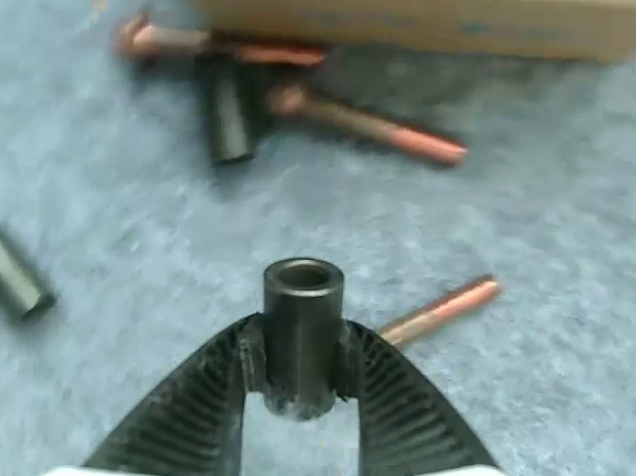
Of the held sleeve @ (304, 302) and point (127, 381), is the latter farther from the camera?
Yes
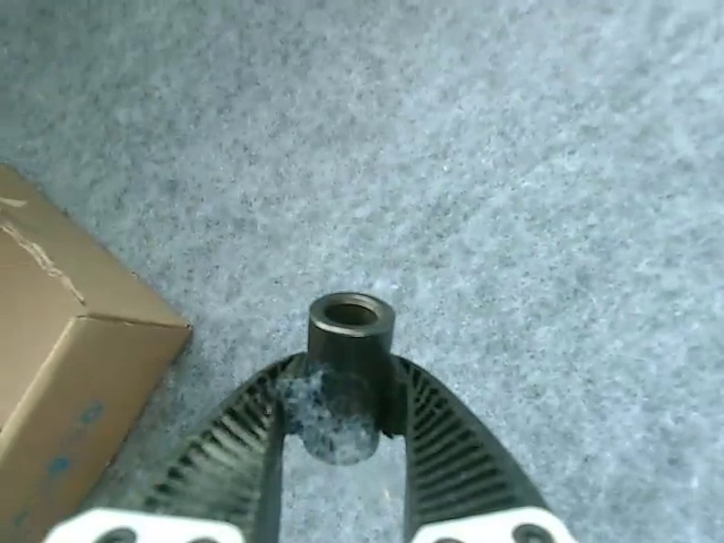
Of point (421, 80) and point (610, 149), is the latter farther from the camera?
No
